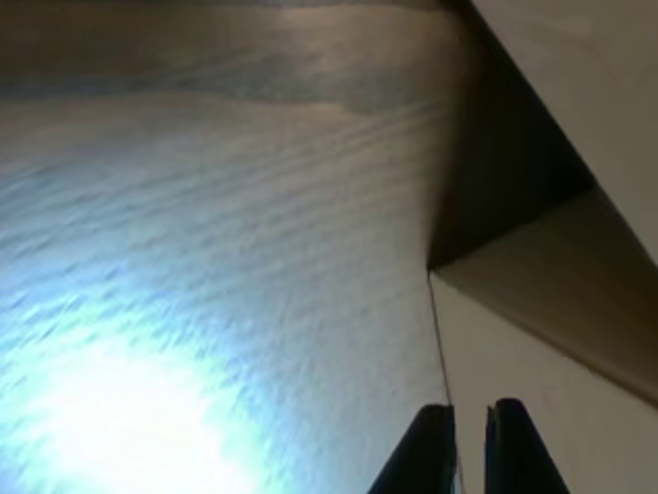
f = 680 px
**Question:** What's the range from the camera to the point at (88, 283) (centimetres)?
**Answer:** It's 13.2 cm away.

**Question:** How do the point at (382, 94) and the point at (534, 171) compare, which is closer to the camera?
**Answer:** I'd say the point at (382, 94).

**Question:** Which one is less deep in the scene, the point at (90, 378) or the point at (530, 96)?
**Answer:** Going with the point at (90, 378).

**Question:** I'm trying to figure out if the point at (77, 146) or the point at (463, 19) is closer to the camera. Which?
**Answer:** The closer one is the point at (77, 146).

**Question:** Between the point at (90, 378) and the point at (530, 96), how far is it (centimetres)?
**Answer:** About 12.1 cm.

